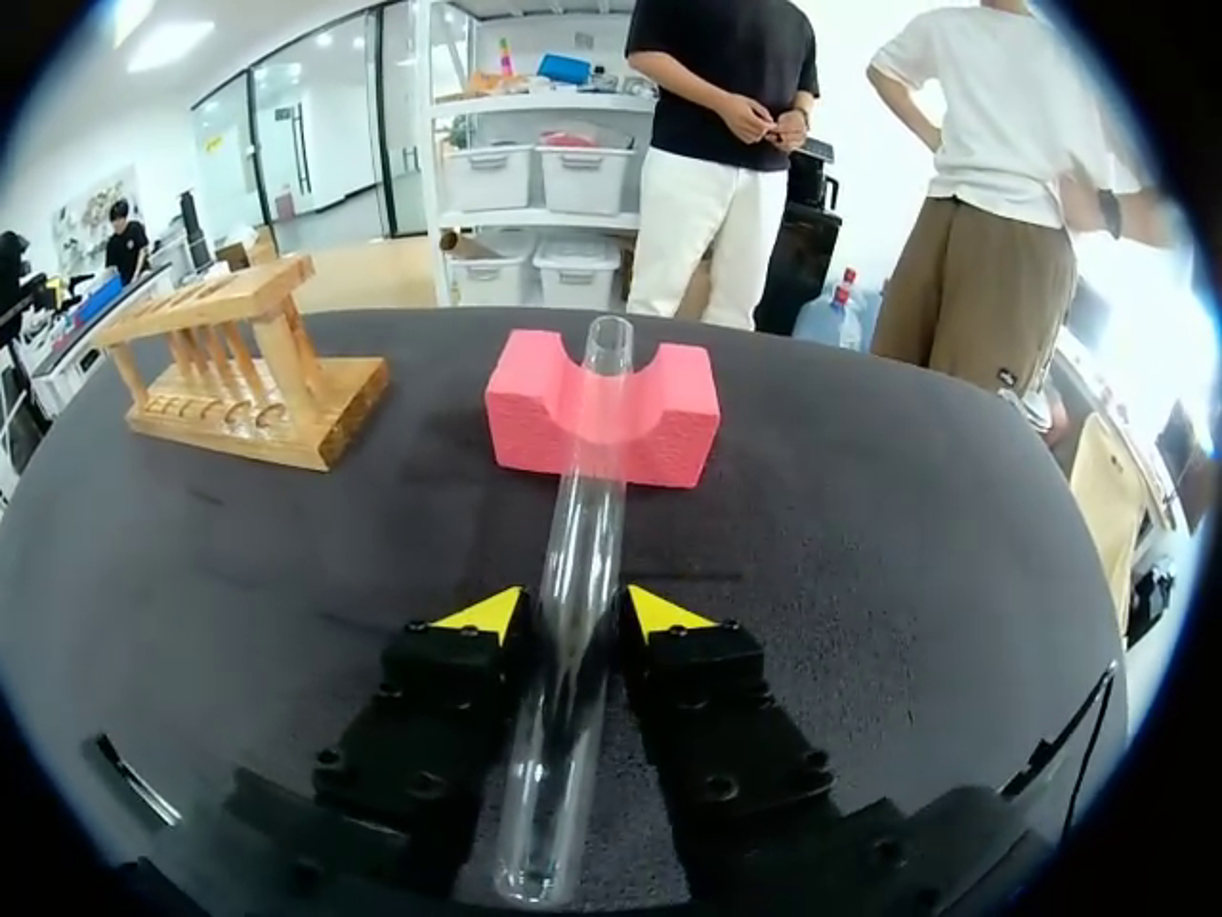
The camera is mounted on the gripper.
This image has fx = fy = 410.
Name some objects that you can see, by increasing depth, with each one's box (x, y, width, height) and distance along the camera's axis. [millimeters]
pink foam block: [485, 331, 235, 158]; 136 mm
white shelf: [432, 90, 225, 28]; 893 mm
white plastic storage bin: [538, 145, 98, 71]; 1050 mm
white plastic storage bin: [443, 145, 90, 67]; 1081 mm
white shelf: [439, 208, 201, 23]; 1171 mm
white plastic storage bin: [535, 237, 86, 72]; 1325 mm
white plastic storage bin: [449, 229, 88, 79]; 1364 mm

